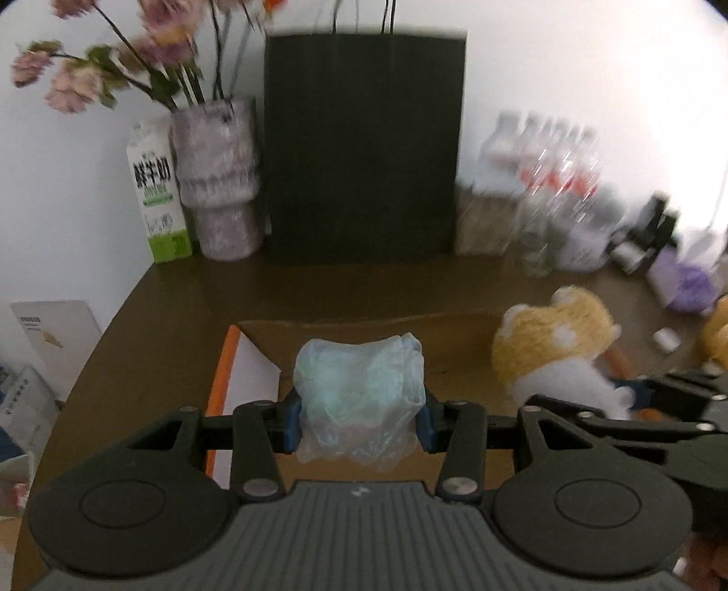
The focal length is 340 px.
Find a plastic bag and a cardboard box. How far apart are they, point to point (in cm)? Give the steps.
Plastic bag: at (362, 394), depth ~ 11.9 cm
Cardboard box: at (456, 341), depth ~ 31.3 cm
Gap in the image plane ~ 8.9 cm
Depth gap = 31.3 - 11.9 = 19.4 cm
Total distance = sqrt(gap in the image plane**2 + depth gap**2) = sqrt(8.9**2 + 19.4**2) = 21.3 cm
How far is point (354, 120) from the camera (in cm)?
38.5
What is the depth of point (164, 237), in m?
0.480
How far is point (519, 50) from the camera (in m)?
0.396
